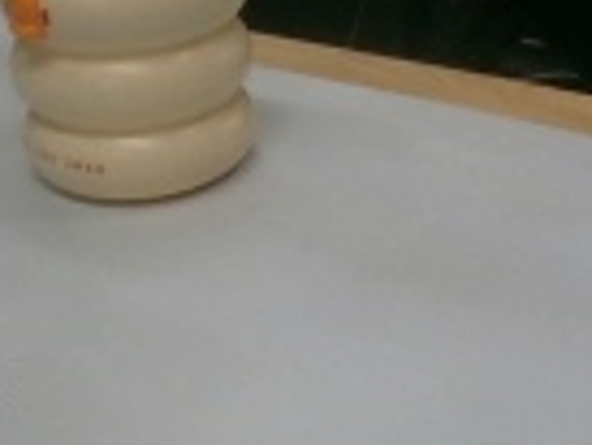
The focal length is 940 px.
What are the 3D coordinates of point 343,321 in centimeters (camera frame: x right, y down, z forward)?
(1.6, 3.4, 31.8)

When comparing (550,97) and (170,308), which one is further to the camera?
(550,97)

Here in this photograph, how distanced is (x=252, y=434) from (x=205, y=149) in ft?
0.50

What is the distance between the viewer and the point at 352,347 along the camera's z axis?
0.30 metres

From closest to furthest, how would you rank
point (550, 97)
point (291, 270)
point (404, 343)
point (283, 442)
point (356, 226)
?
1. point (283, 442)
2. point (404, 343)
3. point (291, 270)
4. point (356, 226)
5. point (550, 97)

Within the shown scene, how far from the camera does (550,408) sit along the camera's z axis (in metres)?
0.28

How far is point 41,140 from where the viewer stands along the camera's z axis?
392mm

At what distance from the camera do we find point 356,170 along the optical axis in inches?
16.44

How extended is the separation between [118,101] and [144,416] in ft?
0.46

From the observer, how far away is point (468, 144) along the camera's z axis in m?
0.44

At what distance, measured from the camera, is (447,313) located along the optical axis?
32.1 cm

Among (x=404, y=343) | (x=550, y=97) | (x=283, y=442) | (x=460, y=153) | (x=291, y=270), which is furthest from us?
(x=550, y=97)

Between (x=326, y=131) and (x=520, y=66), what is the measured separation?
5.757 feet

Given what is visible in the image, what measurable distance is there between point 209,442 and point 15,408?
0.06 meters

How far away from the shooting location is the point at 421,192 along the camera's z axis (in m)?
0.40

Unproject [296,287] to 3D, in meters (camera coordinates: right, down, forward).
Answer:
(0.000, 0.023, 0.338)

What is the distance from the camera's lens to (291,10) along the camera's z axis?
1.66m

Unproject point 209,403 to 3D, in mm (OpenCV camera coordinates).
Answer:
(-26, 55, 282)

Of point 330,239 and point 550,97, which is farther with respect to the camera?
point 550,97

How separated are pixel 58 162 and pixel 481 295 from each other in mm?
180

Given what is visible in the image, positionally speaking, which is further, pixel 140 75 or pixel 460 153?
pixel 460 153

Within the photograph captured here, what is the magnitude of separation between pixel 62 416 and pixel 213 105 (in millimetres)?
157

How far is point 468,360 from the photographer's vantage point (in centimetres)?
29.7
